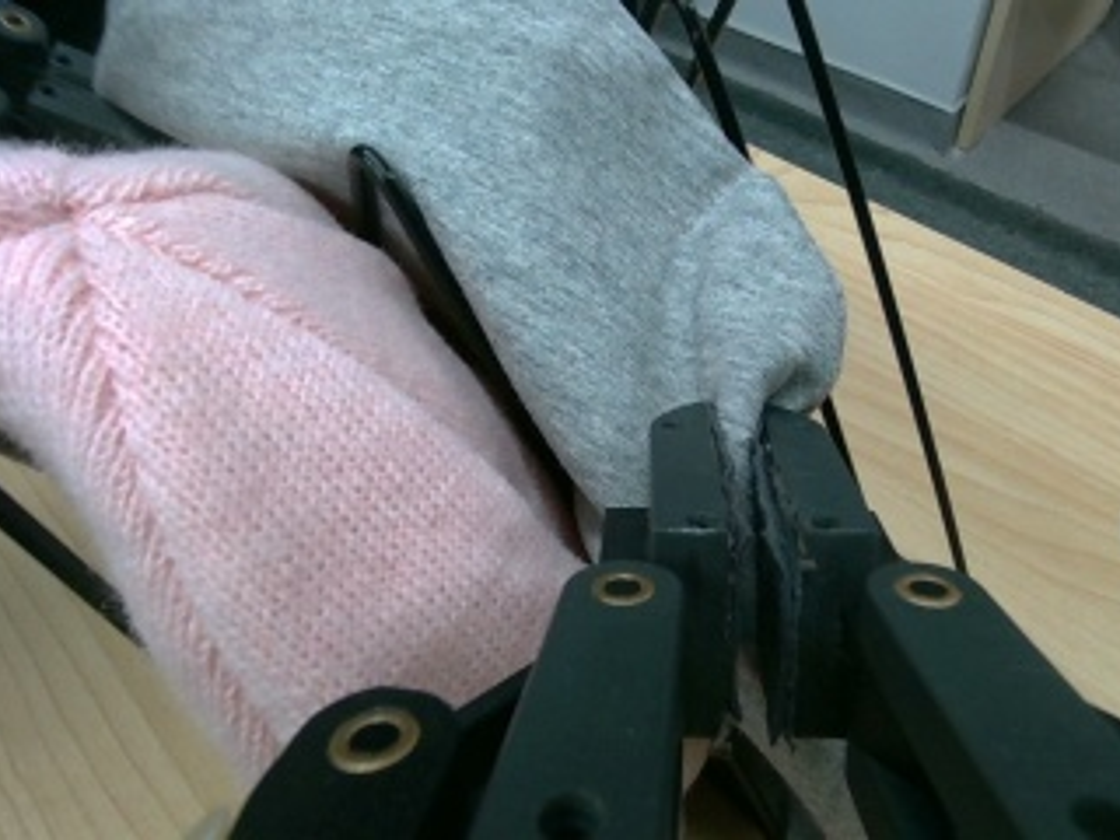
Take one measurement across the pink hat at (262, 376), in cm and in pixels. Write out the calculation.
Real size: about 4.2 cm
Opposite edges: (83, 513), (398, 274)
Apparent size = sqrt((398 - 83)^2 + (513 - 274)^2) = 395 px
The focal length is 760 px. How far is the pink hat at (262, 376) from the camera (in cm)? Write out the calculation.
Distance from the camera = focal length * real size / apparent size = 760 * 4.2 / 395 = 8.1 cm
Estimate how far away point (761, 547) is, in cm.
9.0
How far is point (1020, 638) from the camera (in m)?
0.063
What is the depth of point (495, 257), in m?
0.101
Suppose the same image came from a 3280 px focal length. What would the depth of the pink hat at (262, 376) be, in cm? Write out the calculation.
Distance from the camera = focal length * real size / apparent size = 3280 * 4.2 / 395 = 34.9 cm
